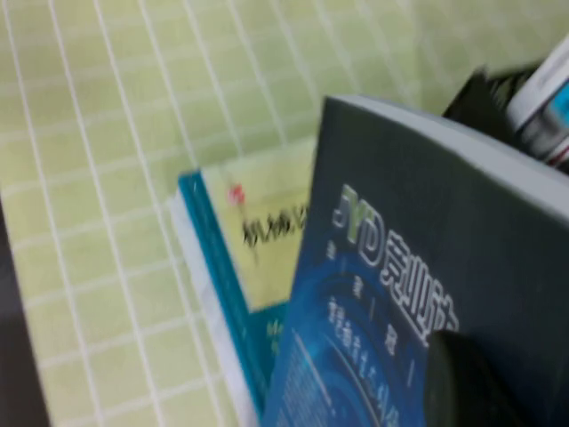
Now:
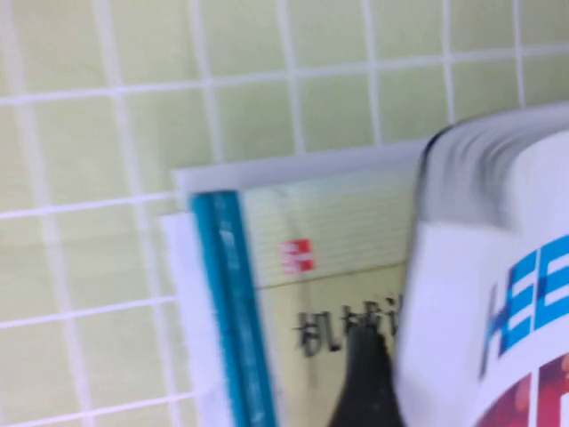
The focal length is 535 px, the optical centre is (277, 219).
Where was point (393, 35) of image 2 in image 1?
[304, 86]
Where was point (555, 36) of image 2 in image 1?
[413, 65]
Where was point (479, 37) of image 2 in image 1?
[361, 77]
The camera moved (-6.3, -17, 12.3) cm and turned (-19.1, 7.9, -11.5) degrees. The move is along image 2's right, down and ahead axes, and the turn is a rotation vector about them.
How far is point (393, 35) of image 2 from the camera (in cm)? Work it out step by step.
Same point in image 1: (304, 86)
Lens distortion: small
Corrected for the turn = (304, 86) rotated by (19.1, -7.9, 11.5) degrees = (278, -126)
Disparity in y = -126 - 35 = -161 px
Pixels from centre = -126 - 219 = -345 px
Depth = (focal length × move down - pixels from centre × move ahead) / disparity = (535 × (-17) - (-345) × 12.3) / (-161) = (-9095 - (-4243.5)) / (-161) = -4851.5 / (-161) = 30.1 cm
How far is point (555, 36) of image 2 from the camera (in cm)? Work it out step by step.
Same point in image 1: (413, 65)
Lens distortion: small
Corrected for the turn = (413, 65) rotated by (19.1, -7.9, 11.5) degrees = (402, -118)
Disparity in y = -118 - 36 = -154 px
Pixels from centre = -118 - 219 = -337 px
Depth = (focal length × move down - pixels from centre × move ahead) / disparity = (535 × (-17) - (-337) × 12.3) / (-154) = (-9095 - (-4145.1)) / (-154) = -4949.9 / (-154) = 32.1 cm
